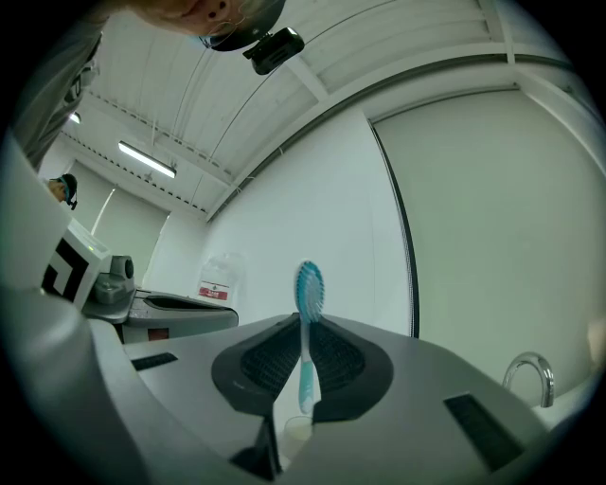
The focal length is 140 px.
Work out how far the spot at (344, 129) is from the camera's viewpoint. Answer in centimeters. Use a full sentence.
Measured from the camera, the spot at (344, 129) is 90.0 cm away.

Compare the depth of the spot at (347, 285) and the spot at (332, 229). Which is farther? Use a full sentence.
From the camera's viewpoint, the farther of the spot at (347, 285) and the spot at (332, 229) is the spot at (332, 229).

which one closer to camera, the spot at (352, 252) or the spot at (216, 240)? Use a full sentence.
Of the spot at (352, 252) and the spot at (216, 240), the one in front from the camera's view is the spot at (352, 252).

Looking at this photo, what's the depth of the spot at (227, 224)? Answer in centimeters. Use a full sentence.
In camera coordinates, the spot at (227, 224) has a depth of 188.0 cm.

